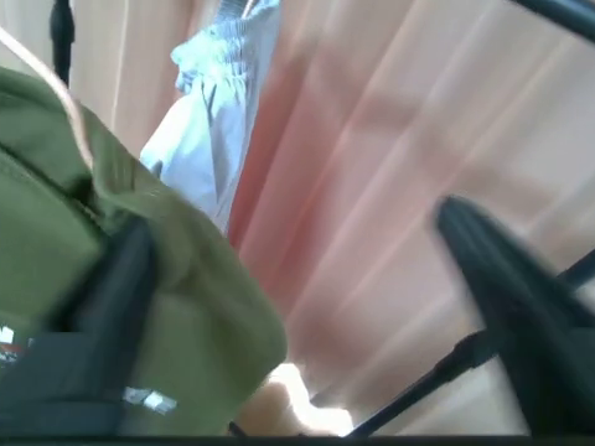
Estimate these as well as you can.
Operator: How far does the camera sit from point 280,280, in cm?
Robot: about 98 cm
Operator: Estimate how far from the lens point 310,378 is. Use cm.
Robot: about 118 cm
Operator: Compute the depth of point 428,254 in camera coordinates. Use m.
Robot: about 0.74 m
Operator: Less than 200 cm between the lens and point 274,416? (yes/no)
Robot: yes
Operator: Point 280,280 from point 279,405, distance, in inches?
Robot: about 15 in
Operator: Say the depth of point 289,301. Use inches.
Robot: about 40 in
